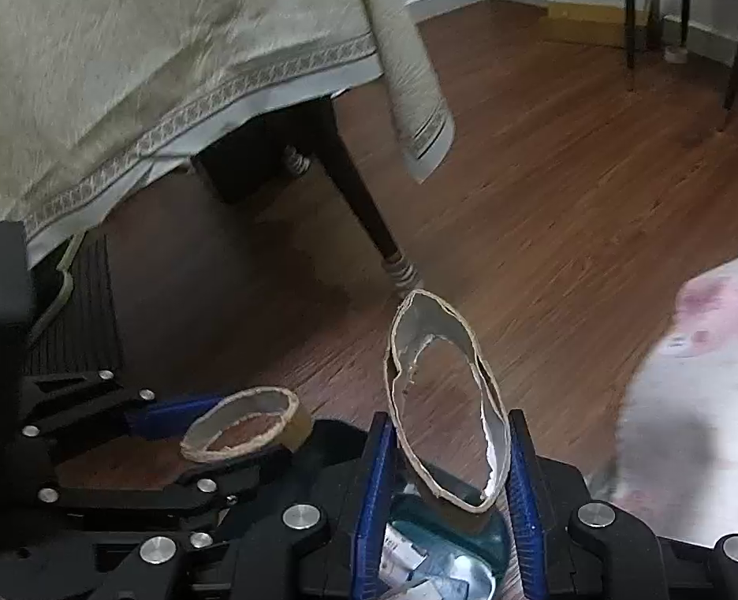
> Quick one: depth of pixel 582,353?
Maybe 0.687 meters.
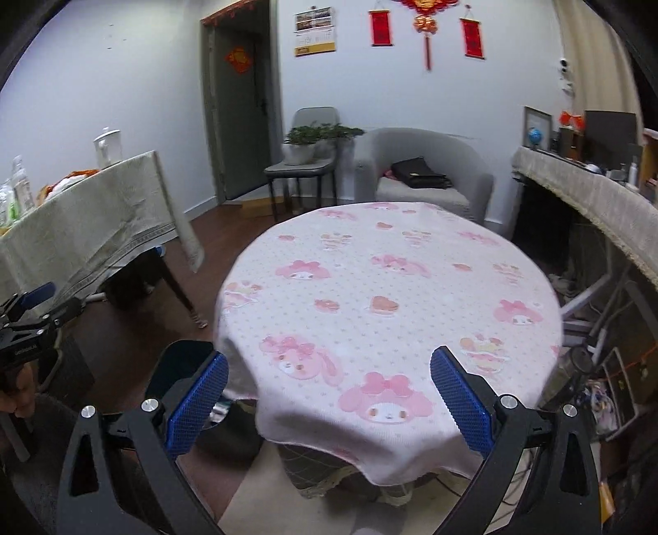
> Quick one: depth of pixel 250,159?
Maybe 2.592 meters.
